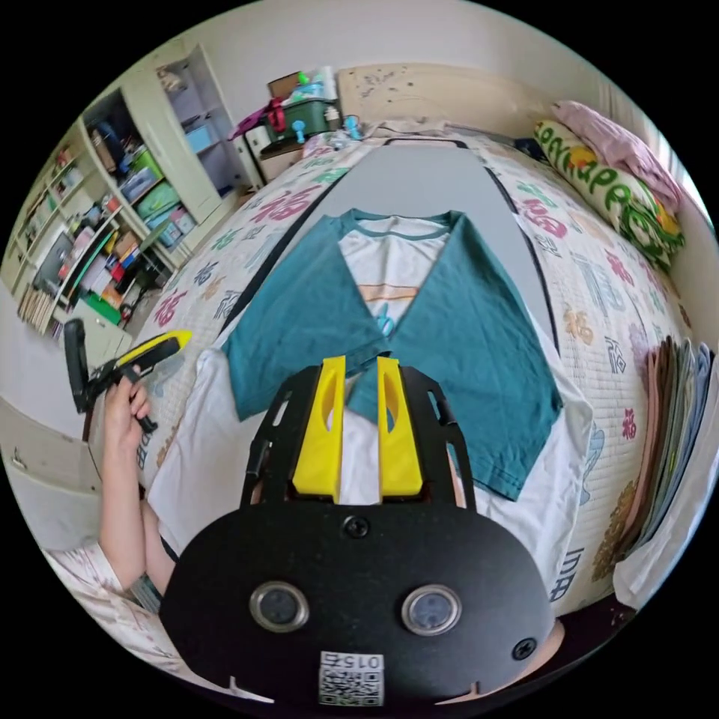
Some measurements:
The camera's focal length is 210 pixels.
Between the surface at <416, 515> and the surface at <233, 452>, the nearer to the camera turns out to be the surface at <416, 515>.
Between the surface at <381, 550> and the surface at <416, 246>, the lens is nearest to the surface at <381, 550>.
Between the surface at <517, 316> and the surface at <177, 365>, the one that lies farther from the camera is the surface at <177, 365>.
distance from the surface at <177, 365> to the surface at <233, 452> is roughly 32.3 cm
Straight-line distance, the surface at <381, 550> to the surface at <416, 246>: 48.2 cm.
